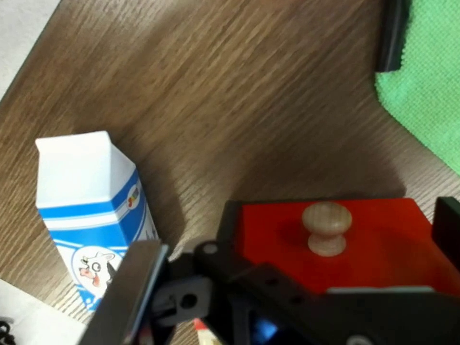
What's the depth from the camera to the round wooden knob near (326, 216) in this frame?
17.4 cm or so.
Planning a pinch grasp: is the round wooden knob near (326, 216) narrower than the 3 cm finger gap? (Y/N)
Y
